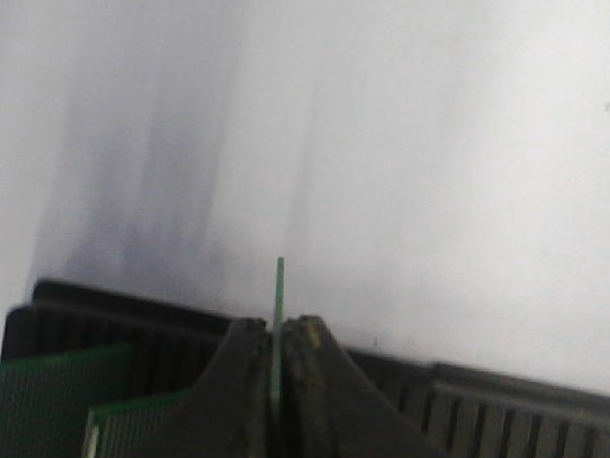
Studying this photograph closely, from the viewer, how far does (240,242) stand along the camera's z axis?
0.954 feet

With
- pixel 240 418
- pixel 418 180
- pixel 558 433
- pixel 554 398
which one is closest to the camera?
pixel 240 418

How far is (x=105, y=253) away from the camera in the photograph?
294mm

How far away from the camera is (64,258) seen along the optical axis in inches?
11.63

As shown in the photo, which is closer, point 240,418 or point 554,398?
point 240,418

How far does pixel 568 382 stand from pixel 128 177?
20.8 centimetres

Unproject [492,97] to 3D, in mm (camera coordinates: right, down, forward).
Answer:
(82, -57, 290)

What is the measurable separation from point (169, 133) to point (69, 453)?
144mm

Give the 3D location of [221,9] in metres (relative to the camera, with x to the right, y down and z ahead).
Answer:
(-0.039, -0.103, 0.303)

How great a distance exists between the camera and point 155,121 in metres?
0.30

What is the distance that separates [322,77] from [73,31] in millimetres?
122

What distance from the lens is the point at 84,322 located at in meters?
0.26

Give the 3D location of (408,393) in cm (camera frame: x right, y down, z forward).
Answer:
(3.7, 6.0, 24.2)

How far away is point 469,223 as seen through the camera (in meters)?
0.28

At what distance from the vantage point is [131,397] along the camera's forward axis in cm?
25.0

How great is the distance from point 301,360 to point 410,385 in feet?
0.49

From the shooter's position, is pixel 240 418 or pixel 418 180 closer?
pixel 240 418

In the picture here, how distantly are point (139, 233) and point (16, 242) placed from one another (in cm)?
5.8

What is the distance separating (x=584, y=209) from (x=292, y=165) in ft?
0.41

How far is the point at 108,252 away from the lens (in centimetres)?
29.4

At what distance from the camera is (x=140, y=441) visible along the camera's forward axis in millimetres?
198

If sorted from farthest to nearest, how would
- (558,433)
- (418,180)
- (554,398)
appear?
(418,180), (554,398), (558,433)
